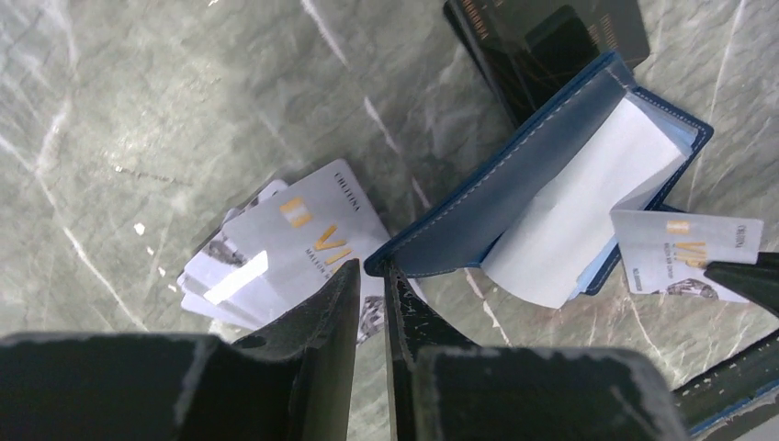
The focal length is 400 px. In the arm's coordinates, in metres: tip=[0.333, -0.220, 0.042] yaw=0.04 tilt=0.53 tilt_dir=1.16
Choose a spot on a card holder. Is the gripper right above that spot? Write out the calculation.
Card holder: pixel (445, 243)
Going straight down, the gripper lands at: (361, 244)
Gap right in the picture ≈ 0.032 m
Gap up in the picture ≈ 0.004 m
Picture right, in the arm's axes = (cos(yaw), sin(yaw)) = (cos(0.04), sin(0.04)) = (0.999, 0.040)
Picture up, in the arm's axes = (-sin(yaw), cos(yaw)) = (-0.040, 0.999)
Move = gap right × picture right + gap up × picture up = 0.032 × (0.999, 0.040) + 0.004 × (-0.040, 0.999) = (0.032, 0.005) m
Target = tip + move = (0.333, -0.220) + (0.032, 0.005) = (0.365, -0.215) m
Distance to move = √(0.032² + 0.005²) = 0.032 m
Lined up (within 0.02 m)? 0.032 ≥ 0.02, so no
